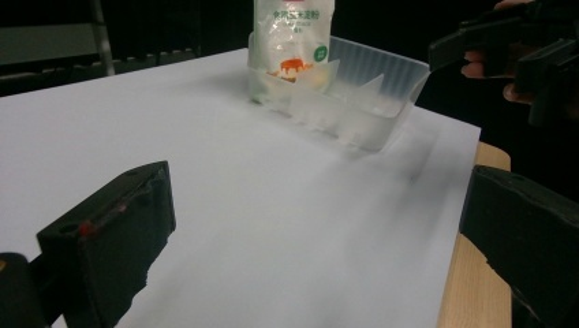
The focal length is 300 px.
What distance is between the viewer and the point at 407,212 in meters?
0.29

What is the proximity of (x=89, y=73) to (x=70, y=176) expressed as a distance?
208.3 centimetres

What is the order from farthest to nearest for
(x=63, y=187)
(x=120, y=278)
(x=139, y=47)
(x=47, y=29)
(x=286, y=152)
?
(x=139, y=47), (x=47, y=29), (x=286, y=152), (x=63, y=187), (x=120, y=278)

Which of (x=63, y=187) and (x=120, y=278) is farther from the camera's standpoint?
(x=63, y=187)

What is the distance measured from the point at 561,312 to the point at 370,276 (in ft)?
0.56

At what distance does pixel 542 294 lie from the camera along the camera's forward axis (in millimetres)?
64

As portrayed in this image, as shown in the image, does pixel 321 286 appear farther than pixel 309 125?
No

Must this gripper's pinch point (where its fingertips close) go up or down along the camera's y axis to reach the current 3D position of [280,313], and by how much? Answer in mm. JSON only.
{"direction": "down", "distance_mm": 88}

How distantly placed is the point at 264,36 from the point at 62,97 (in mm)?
272

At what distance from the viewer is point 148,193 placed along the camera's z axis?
77 mm

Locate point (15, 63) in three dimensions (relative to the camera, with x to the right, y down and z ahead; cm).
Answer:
(-127.4, -46.8, 137.0)

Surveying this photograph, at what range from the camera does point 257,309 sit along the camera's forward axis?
18.9cm

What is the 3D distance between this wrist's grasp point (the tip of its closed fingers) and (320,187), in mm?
190

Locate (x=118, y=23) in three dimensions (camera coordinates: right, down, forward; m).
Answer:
(-1.203, -0.984, 2.061)

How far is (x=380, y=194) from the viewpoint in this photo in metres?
0.31

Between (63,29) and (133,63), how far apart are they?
2.576ft

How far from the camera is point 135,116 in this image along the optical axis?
0.36 meters

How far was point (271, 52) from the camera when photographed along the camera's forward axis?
0.42m

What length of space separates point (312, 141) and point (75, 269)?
1.080 feet

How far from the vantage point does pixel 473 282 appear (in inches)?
9.41

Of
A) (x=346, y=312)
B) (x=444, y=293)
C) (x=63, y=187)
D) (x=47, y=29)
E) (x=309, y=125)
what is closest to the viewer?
(x=346, y=312)

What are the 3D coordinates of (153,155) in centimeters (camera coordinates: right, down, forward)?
(-14.0, -0.9, 30.4)

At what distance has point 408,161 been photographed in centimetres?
36.9

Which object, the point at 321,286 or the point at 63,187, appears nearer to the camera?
the point at 321,286

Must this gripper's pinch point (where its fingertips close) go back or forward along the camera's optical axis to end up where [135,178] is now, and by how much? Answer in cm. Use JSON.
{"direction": "back", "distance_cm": 3.5}

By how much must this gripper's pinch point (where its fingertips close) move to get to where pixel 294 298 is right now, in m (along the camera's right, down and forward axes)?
(-0.006, 0.083, 0.086)

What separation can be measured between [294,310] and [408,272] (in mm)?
99
